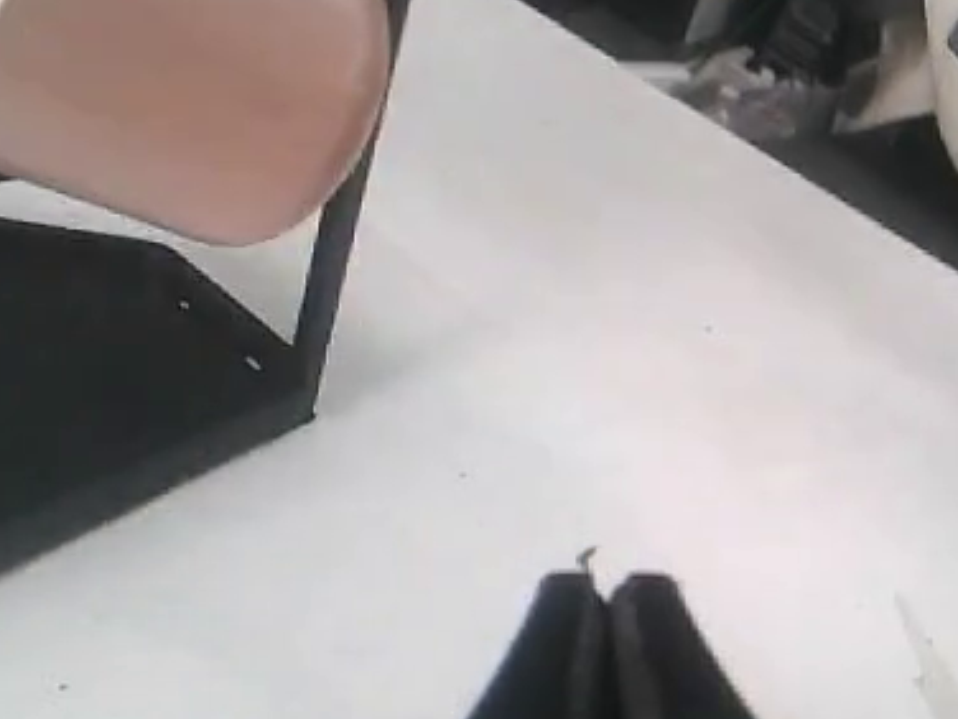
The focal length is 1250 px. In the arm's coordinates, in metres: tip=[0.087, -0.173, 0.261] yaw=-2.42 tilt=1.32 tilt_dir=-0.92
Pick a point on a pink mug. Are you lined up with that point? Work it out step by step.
Pink mug: at (126, 14)
Spot straight below the gripper: below the image
Error right in the image ≈ -0.090 m
Error up in the image ≈ 0.159 m
Image right, in the arm's axes = (cos(yaw), sin(yaw)) = (cos(-2.42), sin(-2.42)) = (-0.751, -0.661)
Image up, in the arm's axes = (-sin(yaw), cos(yaw)) = (0.661, -0.751)
Move = error right · image right + error up · image up = -0.090 · (-0.751, -0.661) + 0.159 · (0.661, -0.751) = (0.173, -0.060) m
New position = tip + move = (0.087, -0.173) + (0.173, -0.060) = (0.260, -0.233) m
Distance to move = √(0.173² + (-0.060)²) = 0.183 m
Lined up (within 0.02 m)? 0.183 ≥ 0.02, so no
